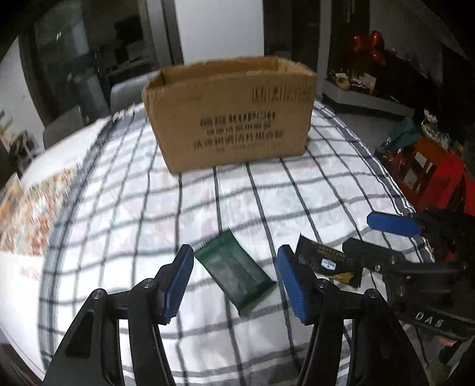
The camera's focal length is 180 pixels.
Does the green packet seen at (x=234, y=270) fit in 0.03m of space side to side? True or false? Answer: false
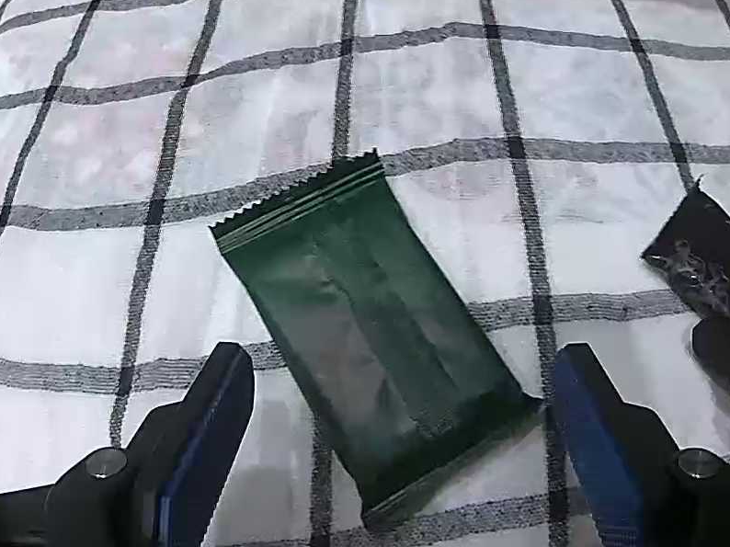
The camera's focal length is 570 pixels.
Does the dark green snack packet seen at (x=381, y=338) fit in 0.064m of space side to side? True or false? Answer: true
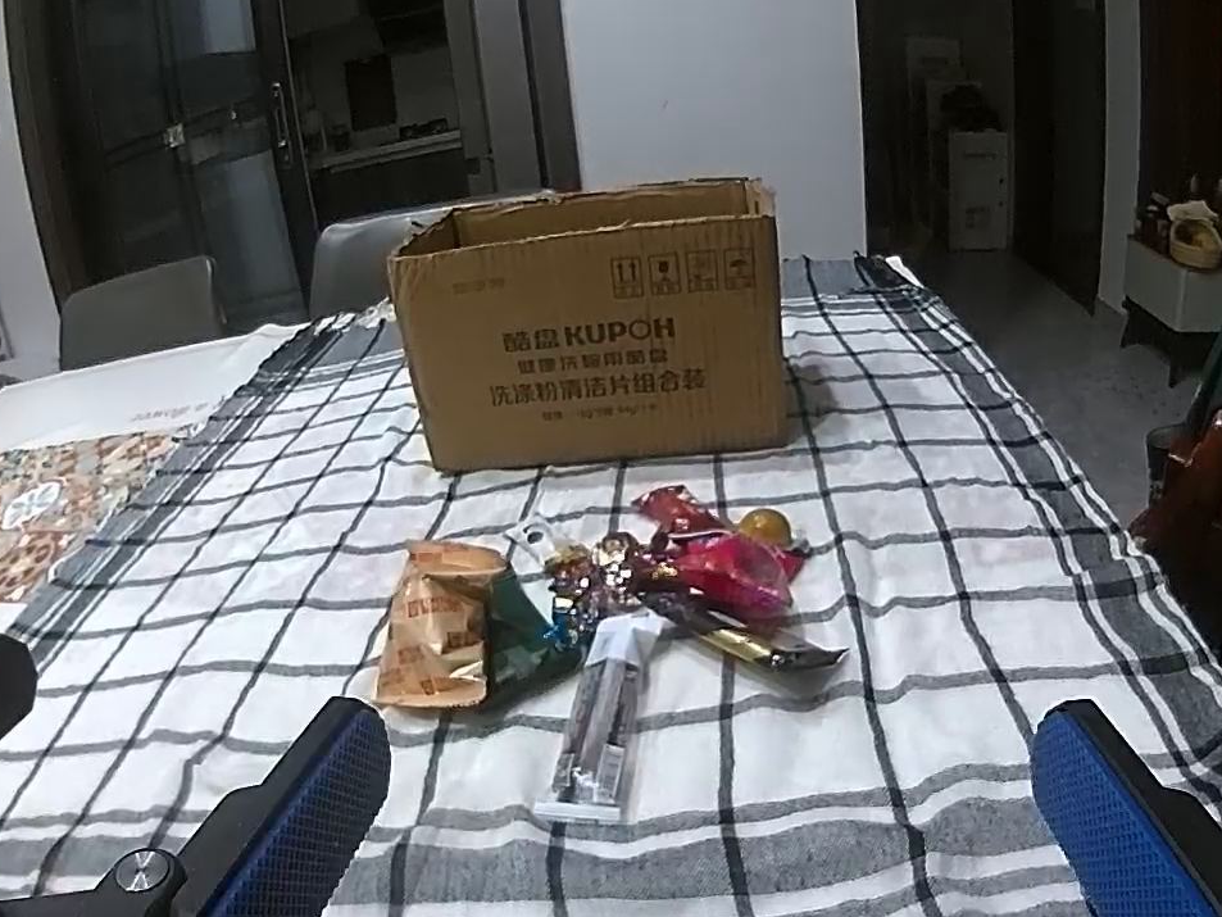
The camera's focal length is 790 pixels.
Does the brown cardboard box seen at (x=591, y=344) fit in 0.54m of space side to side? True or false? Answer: true
